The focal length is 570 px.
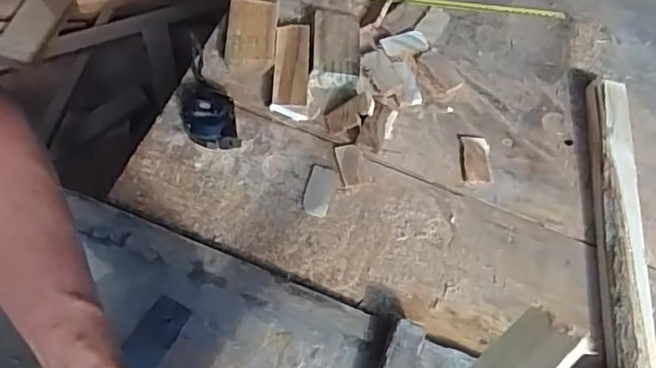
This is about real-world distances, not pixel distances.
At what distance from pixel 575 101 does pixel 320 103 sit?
0.344 meters

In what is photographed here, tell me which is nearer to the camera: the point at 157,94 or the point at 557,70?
the point at 557,70

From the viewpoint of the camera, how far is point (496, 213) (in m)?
0.670

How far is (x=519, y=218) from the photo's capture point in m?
0.674

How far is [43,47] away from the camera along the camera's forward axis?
4.305ft

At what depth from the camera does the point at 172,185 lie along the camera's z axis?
63.4cm

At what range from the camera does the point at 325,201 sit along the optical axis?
2.118 ft

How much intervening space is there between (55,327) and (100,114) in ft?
3.885

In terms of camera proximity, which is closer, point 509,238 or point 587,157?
point 509,238

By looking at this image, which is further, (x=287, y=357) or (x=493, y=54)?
(x=493, y=54)

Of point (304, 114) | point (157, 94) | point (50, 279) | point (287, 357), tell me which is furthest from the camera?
point (157, 94)

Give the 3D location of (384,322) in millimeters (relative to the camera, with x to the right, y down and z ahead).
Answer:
(59, 144, 593)

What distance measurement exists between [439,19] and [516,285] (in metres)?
0.379

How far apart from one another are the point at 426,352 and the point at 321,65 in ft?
1.149

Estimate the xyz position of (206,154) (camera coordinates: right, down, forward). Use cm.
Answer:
(-13.9, -3.3, 65.3)

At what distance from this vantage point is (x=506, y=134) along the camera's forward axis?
0.721 metres

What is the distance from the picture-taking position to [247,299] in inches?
22.67

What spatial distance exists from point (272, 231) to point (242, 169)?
83mm

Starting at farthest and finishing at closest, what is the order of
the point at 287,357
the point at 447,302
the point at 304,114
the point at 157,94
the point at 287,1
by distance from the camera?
the point at 157,94, the point at 287,1, the point at 304,114, the point at 447,302, the point at 287,357

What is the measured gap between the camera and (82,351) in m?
0.336

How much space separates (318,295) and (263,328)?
6.4 cm

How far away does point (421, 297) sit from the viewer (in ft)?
2.020

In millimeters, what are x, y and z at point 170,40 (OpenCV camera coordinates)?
(-382, -349, 1386)
